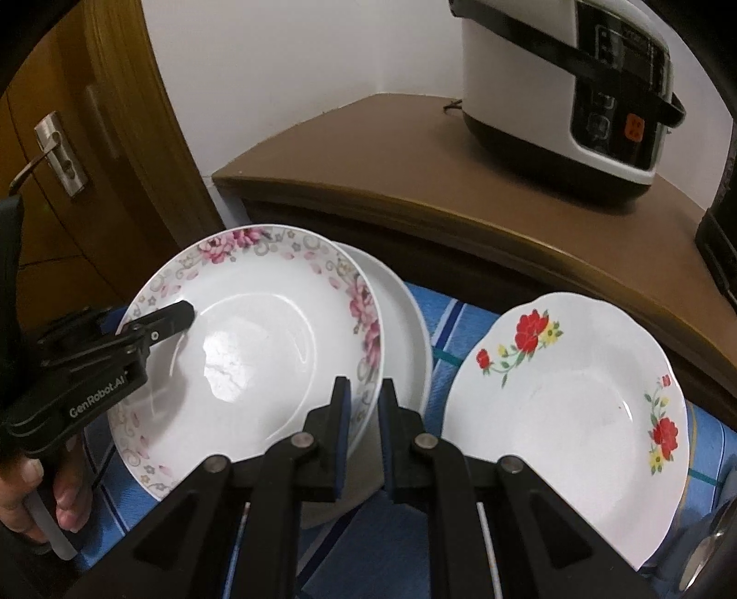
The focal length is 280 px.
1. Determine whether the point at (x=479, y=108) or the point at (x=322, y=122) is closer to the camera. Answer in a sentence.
Of the point at (x=479, y=108) and the point at (x=322, y=122), the lower depth value goes to the point at (x=479, y=108).
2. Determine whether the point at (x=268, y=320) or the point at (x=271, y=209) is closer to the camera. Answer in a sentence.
Of the point at (x=268, y=320) and the point at (x=271, y=209), the lower depth value goes to the point at (x=268, y=320).
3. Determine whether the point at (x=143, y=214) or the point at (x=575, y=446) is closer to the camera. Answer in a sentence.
Of the point at (x=143, y=214) and the point at (x=575, y=446), the lower depth value goes to the point at (x=575, y=446).
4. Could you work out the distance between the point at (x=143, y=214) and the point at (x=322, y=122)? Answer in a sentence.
From the point at (x=143, y=214) to the point at (x=322, y=122) it is 0.267 metres.
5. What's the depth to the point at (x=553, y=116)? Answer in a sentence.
In this image, the depth of the point at (x=553, y=116) is roughly 0.117 metres.
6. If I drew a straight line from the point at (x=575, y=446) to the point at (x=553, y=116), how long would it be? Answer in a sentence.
Going straight from the point at (x=575, y=446) to the point at (x=553, y=116) covers 0.202 metres.
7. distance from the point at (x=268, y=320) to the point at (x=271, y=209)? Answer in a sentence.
The point at (x=268, y=320) and the point at (x=271, y=209) sit about 0.152 metres from each other.
